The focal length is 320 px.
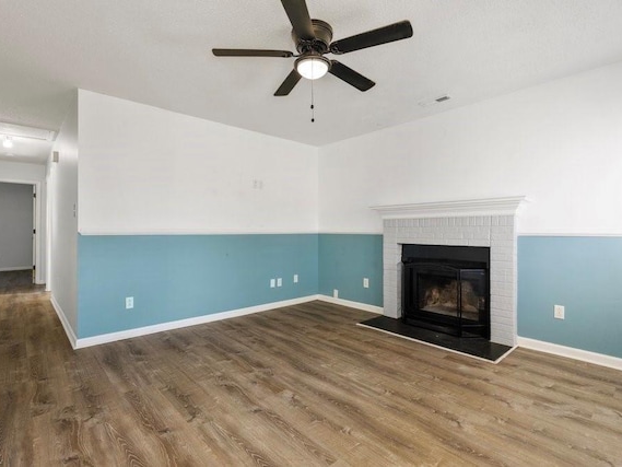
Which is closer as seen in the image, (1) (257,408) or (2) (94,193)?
(1) (257,408)

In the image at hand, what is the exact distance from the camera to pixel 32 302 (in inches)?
200

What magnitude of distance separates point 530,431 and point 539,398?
0.46m

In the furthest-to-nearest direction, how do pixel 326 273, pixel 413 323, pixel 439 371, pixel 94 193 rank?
1. pixel 326 273
2. pixel 413 323
3. pixel 94 193
4. pixel 439 371

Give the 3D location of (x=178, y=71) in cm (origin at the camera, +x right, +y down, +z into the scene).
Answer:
(-116, -142, 279)

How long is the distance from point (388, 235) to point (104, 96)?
3541mm

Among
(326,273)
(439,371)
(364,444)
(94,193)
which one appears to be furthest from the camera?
(326,273)

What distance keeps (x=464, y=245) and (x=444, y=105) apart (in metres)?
1.55

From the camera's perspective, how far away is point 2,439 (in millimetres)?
1762

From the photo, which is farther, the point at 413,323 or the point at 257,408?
the point at 413,323

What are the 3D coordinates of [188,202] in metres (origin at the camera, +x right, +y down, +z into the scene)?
(-1.48, -0.37, 3.87)

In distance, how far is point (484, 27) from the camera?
2203 millimetres

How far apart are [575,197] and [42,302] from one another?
7.19 meters

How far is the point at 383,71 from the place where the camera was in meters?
2.79

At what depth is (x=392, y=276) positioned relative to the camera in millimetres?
4091

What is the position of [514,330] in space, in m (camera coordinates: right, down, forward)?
(1.99, 0.95, 3.15)

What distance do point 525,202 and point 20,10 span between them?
4.22 m

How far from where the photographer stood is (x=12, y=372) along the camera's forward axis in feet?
8.48

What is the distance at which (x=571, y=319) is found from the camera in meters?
2.90

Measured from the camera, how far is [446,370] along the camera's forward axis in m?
2.65

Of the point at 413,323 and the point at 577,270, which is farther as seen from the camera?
the point at 413,323

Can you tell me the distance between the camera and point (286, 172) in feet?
16.1

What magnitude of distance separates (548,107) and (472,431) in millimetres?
2900
